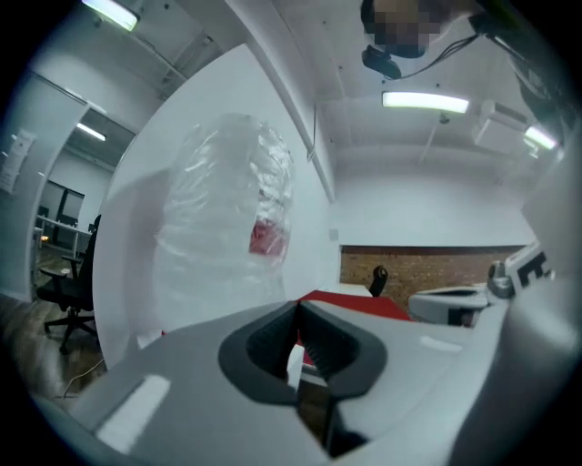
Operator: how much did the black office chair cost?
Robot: can't tell from a photo
Operator: distance from camera to the spot at pixel column 343, row 296? Tell me briefly.
Robot: 1.186 m, roughly.
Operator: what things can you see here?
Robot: gripper, clear plastic wrap, office chair, ceiling lights, white table, person
Operator: Depth to the point seen at column 231, row 218, please. Tell me briefly.
Robot: Somewhere near 0.180 m.
Operator: Check: the spot at pixel column 258, row 257 nearer than 0.27 m to camera? Answer yes or no.
Robot: Yes
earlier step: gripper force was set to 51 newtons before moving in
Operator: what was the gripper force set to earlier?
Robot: 51 newtons
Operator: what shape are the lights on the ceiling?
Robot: they're long, thin rectangles.
Operator: From this vantage point, how far off is the spot at pixel column 308, row 296? Tell me briefly.
Robot: 1.135 m.
